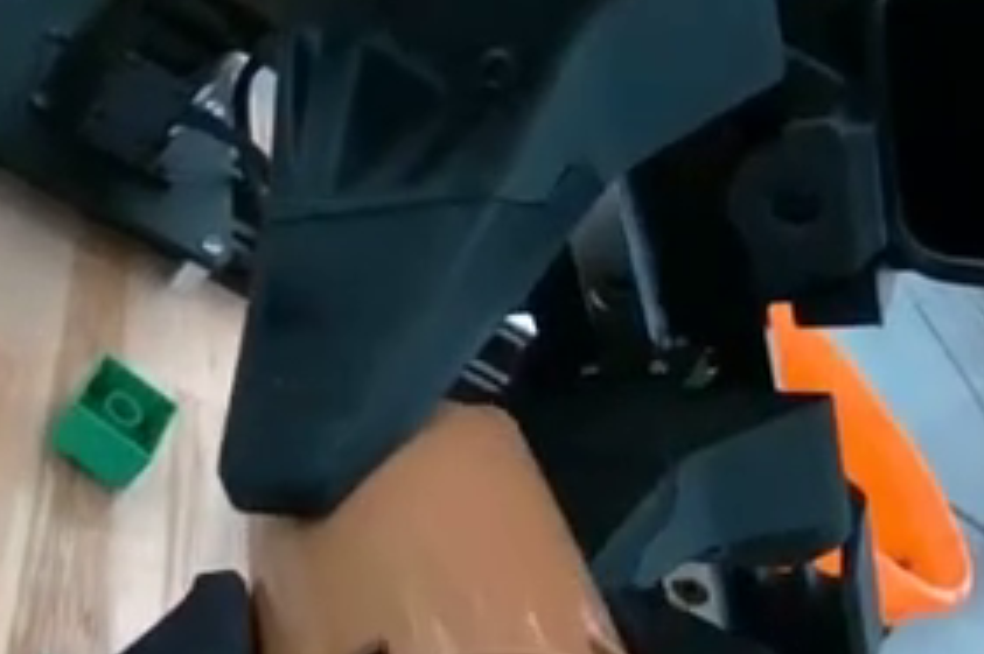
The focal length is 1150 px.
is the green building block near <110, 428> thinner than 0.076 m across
yes

